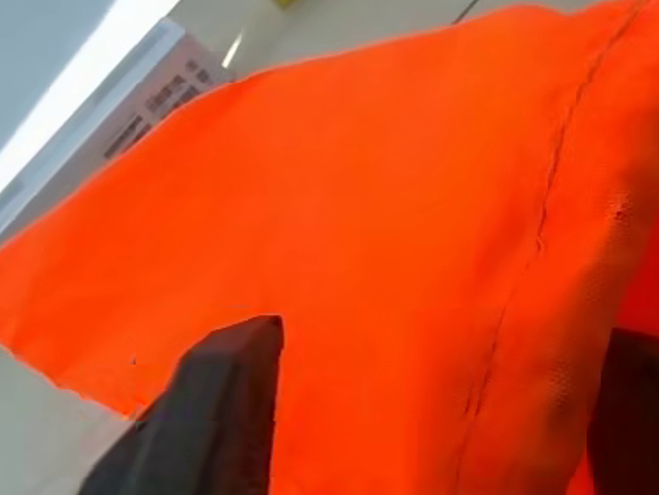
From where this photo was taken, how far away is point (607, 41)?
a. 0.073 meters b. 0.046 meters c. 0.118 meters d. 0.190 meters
c.
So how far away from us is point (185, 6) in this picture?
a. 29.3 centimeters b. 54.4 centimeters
b.
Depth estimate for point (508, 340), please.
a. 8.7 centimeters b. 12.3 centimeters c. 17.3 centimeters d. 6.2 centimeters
a.
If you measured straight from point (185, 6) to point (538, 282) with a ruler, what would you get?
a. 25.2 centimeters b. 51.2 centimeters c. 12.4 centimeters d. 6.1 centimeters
b.
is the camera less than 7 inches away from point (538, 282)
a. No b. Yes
b.
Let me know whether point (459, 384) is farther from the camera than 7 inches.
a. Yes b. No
b.
